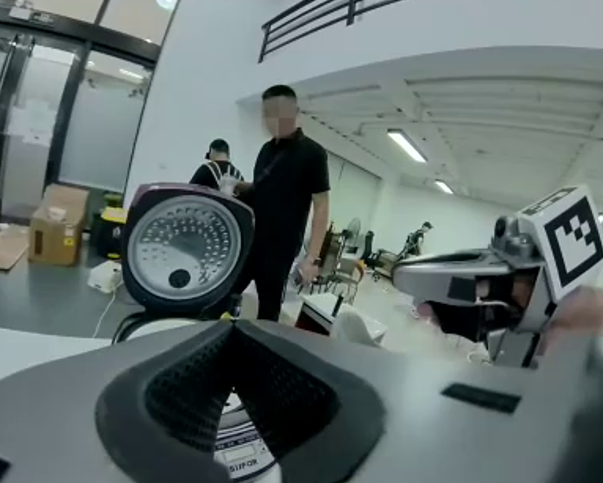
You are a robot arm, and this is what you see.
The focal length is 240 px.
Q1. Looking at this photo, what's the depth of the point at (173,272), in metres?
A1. 0.436 m

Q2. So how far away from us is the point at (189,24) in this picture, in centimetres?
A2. 202.4 cm

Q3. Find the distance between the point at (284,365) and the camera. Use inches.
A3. 3.2 in

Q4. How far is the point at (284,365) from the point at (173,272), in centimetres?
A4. 43.2 cm

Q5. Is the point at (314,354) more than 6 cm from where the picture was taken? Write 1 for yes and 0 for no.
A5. 1

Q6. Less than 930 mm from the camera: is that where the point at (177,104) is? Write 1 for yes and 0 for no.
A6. 0

